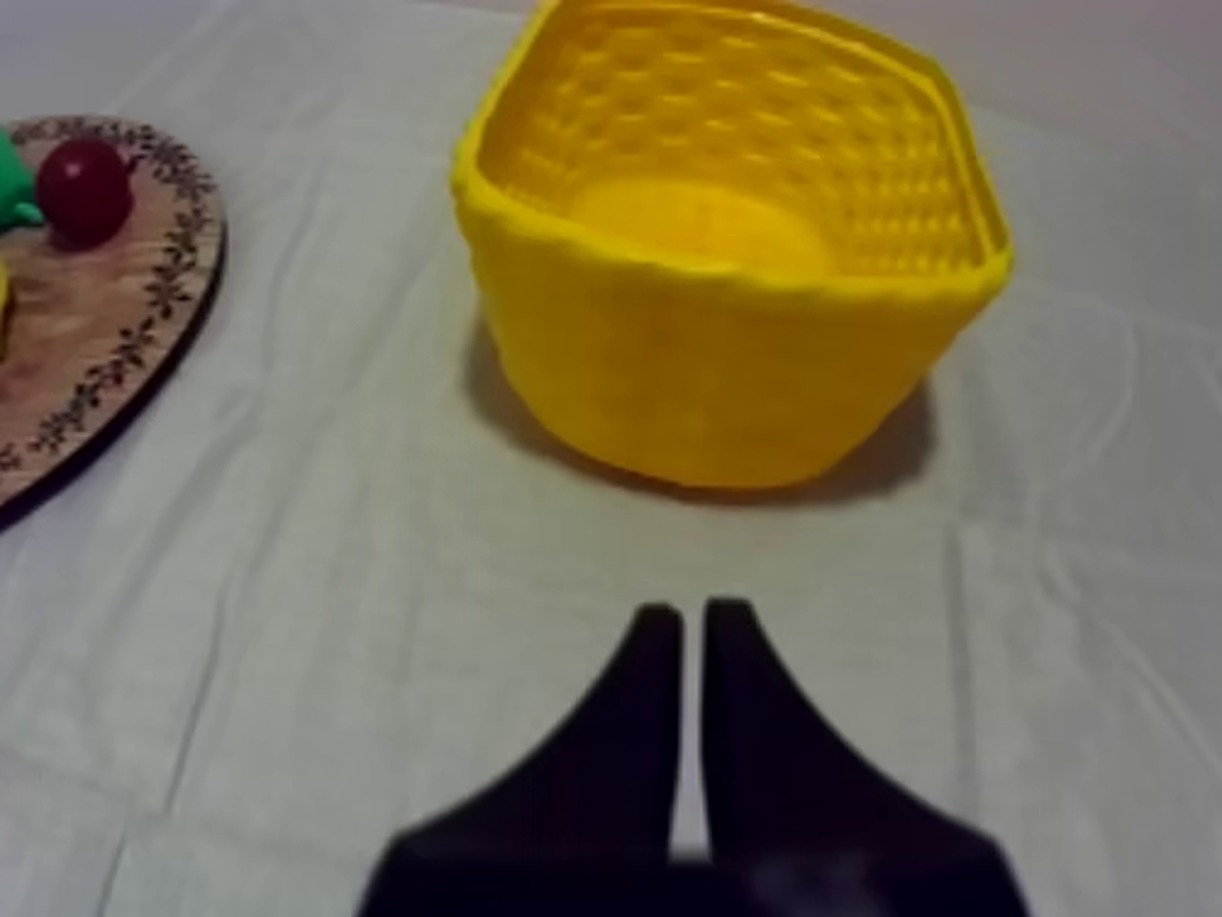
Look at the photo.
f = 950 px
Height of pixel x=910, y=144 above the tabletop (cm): 7.2
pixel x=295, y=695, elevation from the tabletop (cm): 0.0
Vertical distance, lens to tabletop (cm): 25.8
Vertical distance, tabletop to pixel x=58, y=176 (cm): 3.6
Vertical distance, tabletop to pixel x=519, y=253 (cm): 9.4
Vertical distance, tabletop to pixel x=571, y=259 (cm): 10.0
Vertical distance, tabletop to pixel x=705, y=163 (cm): 2.1
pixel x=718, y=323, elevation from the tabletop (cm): 8.9
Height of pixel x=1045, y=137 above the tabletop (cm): 0.0
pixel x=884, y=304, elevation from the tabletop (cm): 10.2
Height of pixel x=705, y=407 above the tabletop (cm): 5.0
